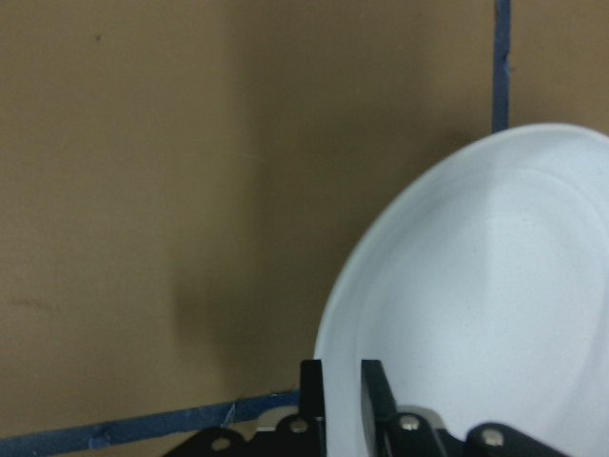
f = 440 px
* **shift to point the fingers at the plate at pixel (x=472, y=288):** 0.067m to the right / 0.024m up
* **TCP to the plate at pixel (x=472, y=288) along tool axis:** 0.055m
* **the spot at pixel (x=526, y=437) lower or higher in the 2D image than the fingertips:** lower
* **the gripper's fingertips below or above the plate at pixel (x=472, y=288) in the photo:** below
